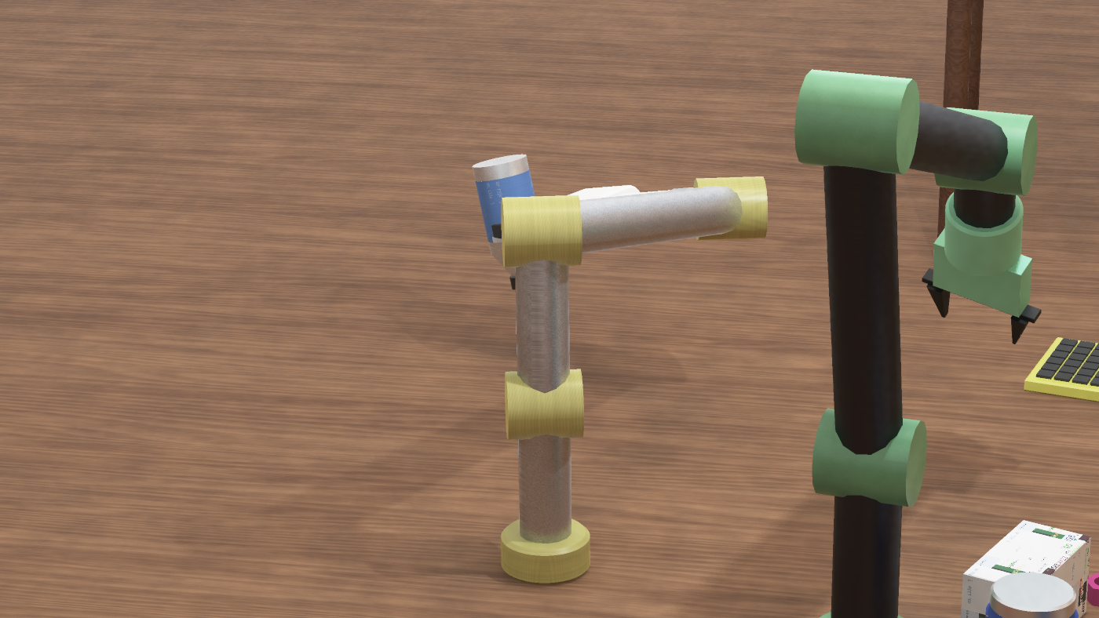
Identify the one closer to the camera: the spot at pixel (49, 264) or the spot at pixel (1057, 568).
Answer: the spot at pixel (1057, 568)
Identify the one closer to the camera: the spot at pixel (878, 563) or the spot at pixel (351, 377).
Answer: the spot at pixel (878, 563)
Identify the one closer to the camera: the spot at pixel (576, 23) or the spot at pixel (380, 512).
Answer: the spot at pixel (380, 512)
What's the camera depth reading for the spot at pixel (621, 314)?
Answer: approximately 309 centimeters
